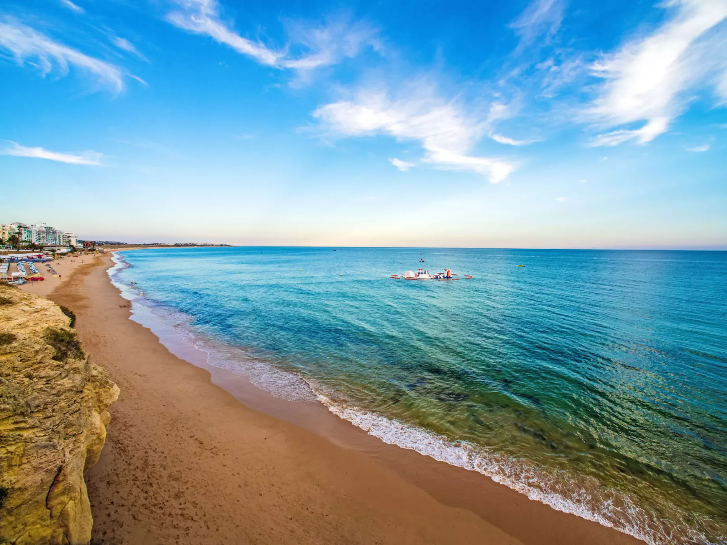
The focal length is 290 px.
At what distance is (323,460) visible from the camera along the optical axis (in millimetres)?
9625

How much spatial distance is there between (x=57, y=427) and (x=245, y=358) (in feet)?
44.8

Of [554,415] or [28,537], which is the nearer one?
[28,537]

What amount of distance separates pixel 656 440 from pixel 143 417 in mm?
19752

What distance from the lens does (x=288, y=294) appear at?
1560 inches

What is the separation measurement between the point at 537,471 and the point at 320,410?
27.2ft

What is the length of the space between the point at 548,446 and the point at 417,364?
25.2ft

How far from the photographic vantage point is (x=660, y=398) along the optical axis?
13.6 meters

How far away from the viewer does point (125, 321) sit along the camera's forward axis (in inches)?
987

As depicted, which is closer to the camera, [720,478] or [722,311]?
[720,478]

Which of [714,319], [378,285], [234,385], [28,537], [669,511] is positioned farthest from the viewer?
[378,285]

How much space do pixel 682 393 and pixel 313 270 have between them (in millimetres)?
69997

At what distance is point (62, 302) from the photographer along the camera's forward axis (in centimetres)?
3025

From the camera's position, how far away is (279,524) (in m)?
7.19

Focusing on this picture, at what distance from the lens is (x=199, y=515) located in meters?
7.25

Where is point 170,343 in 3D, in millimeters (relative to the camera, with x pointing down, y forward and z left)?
(5061, 20453, 13835)

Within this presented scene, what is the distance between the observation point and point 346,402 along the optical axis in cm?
1336

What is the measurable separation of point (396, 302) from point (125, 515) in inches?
1170

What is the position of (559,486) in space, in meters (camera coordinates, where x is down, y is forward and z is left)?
(6.62, 8.83, -6.06)

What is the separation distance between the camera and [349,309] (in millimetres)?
31000

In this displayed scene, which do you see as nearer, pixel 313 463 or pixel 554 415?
pixel 313 463

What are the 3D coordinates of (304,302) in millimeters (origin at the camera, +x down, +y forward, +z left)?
(3611, 34500, 7141)

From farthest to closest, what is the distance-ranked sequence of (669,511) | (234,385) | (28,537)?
(234,385)
(669,511)
(28,537)
